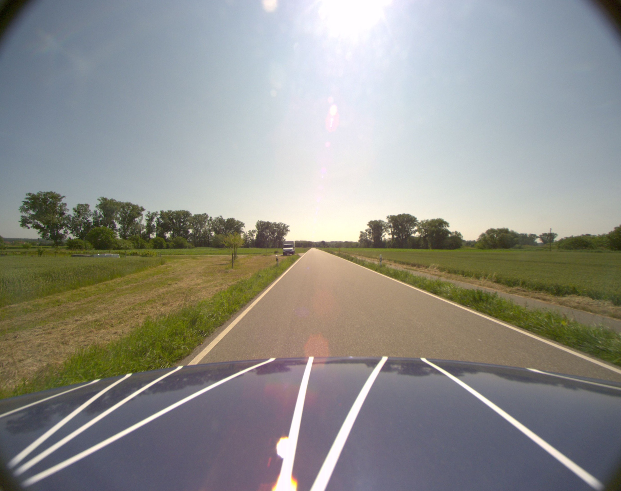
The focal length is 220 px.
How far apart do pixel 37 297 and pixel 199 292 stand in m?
5.88

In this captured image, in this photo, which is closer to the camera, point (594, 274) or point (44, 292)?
point (44, 292)

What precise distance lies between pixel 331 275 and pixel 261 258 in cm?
2367

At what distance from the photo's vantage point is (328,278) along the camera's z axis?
1076cm

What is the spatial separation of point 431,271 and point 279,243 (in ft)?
126

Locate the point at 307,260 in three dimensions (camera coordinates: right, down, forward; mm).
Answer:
(-510, 1402, 24469)

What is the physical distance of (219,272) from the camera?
1830cm

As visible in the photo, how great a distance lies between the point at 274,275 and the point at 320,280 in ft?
8.63

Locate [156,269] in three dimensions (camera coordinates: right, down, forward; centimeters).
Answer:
(-1451, 201, 2042)

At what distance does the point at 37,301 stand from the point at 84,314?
3525 millimetres

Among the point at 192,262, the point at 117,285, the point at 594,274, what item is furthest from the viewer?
the point at 192,262

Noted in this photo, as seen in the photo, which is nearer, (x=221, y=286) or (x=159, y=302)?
(x=159, y=302)

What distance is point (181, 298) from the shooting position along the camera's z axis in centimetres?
911

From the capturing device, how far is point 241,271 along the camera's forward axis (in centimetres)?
1936

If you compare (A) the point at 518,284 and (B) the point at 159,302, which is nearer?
(B) the point at 159,302

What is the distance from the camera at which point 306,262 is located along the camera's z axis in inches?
847

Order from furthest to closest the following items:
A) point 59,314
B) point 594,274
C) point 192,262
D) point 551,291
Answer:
point 192,262, point 594,274, point 551,291, point 59,314

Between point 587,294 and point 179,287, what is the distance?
17.3m

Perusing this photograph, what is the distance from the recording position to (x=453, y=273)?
14.7 metres

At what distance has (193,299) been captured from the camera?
8.92m

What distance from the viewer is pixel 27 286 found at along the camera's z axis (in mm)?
8766

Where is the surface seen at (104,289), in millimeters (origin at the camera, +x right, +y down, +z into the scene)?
(-10534, 2133, 11076)

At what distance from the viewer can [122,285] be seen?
12235 millimetres
